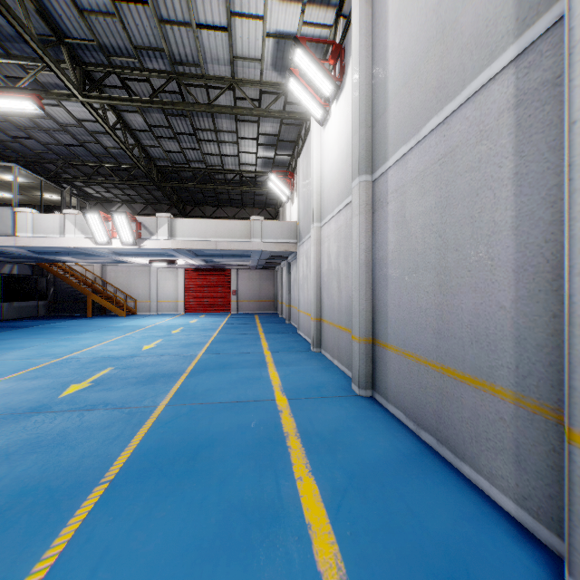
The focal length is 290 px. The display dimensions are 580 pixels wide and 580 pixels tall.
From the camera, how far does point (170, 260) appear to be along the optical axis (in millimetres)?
18422

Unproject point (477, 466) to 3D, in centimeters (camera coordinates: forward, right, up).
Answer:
(294, 189, -178)

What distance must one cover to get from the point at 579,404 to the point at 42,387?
26.5 feet

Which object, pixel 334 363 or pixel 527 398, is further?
pixel 334 363

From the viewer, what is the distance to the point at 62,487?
2918mm

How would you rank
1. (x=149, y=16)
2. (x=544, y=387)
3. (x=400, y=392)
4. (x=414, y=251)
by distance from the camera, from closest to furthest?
(x=544, y=387), (x=414, y=251), (x=400, y=392), (x=149, y=16)

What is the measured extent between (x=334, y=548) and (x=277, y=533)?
0.47 metres

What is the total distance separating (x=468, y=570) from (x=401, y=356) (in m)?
2.56

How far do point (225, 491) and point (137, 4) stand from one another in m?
10.6

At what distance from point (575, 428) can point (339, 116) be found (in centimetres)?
768

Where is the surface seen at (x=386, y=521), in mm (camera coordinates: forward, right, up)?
(2484, 827, -1984)

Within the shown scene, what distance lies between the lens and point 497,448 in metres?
2.70

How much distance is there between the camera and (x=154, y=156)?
15.6 metres

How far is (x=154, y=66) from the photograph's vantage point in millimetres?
9352

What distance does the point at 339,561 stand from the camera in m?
2.12

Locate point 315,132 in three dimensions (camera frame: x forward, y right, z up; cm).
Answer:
(926, 82, 502)

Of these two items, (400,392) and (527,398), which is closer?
(527,398)

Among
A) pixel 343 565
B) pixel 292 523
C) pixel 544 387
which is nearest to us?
pixel 343 565

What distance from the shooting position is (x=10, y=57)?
8.89m

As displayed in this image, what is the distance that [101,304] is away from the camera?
2322 cm

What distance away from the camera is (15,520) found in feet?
8.18

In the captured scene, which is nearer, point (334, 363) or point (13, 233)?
point (334, 363)

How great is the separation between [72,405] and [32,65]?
426 inches
